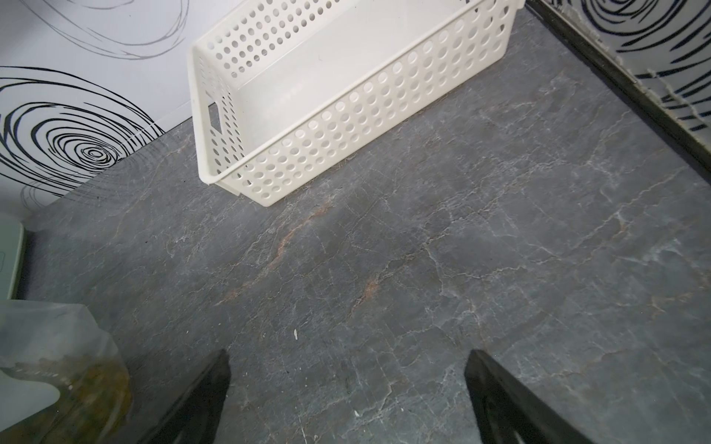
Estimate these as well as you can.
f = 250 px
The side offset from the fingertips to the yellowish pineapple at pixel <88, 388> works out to 26.2 centimetres to the left.
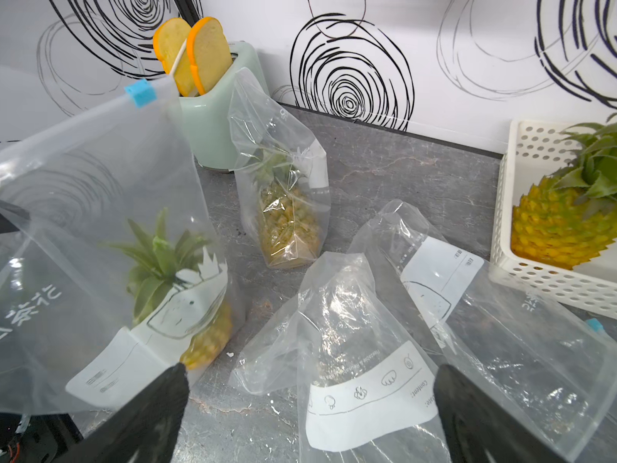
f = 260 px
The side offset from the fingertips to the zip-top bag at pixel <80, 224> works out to 16.1 centimetres to the left.
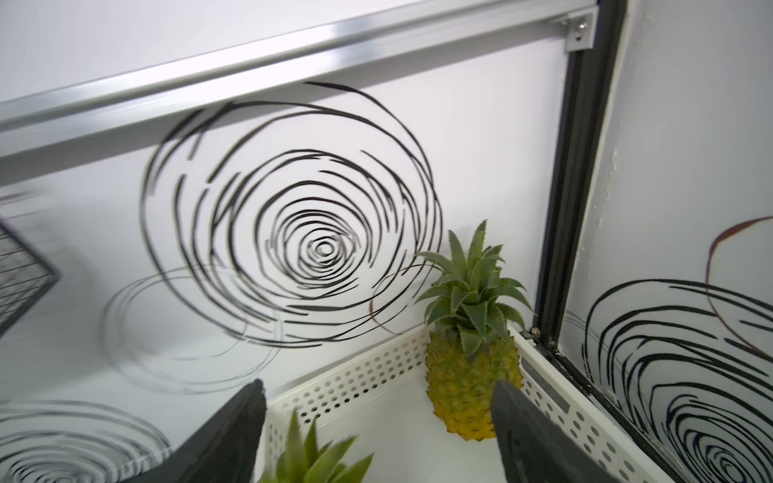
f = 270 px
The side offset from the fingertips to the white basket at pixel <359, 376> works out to 2.9 centimetres to the left.
